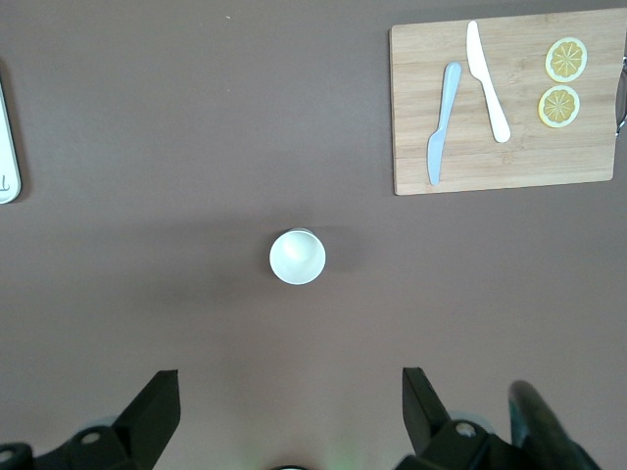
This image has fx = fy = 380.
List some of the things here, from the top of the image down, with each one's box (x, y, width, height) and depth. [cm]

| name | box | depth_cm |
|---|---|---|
| wooden cutting board | [390, 8, 237, 187] | 54.0 |
| white knife | [466, 21, 44, 122] | 54.2 |
| lemon slice | [546, 37, 41, 46] | 54.4 |
| light blue knife | [427, 62, 34, 123] | 54.3 |
| lemon slice | [538, 85, 42, 42] | 55.5 |
| small white cup | [269, 228, 56, 57] | 59.4 |

